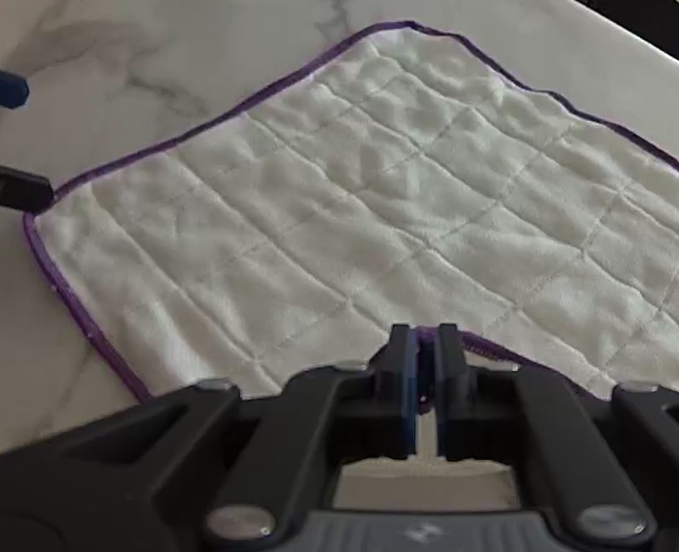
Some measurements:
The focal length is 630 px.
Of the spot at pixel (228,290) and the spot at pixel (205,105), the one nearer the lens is the spot at pixel (228,290).
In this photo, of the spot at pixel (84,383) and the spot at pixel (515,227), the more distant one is the spot at pixel (515,227).
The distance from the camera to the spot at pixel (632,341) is 263 mm.
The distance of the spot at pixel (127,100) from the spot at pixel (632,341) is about 305 mm.
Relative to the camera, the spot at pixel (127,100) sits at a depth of 352 mm.
